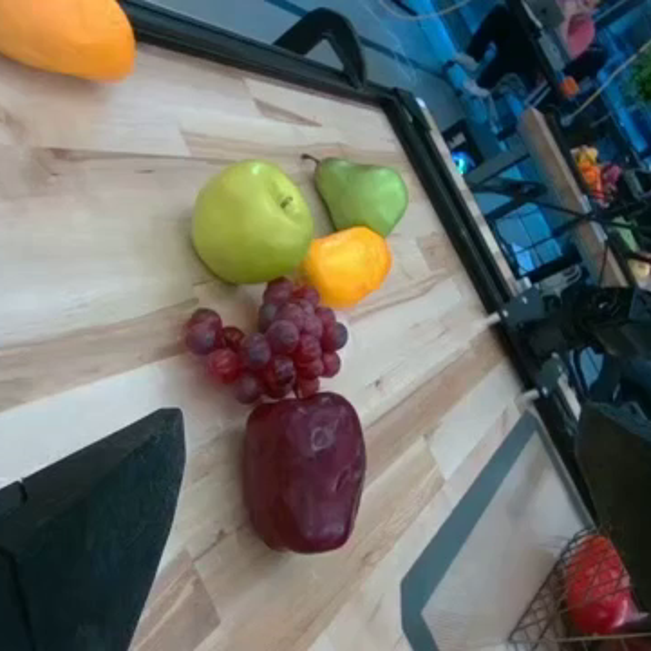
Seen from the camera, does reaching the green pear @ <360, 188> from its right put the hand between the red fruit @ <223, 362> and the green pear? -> no
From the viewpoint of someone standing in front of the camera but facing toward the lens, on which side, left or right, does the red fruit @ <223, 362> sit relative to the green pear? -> right
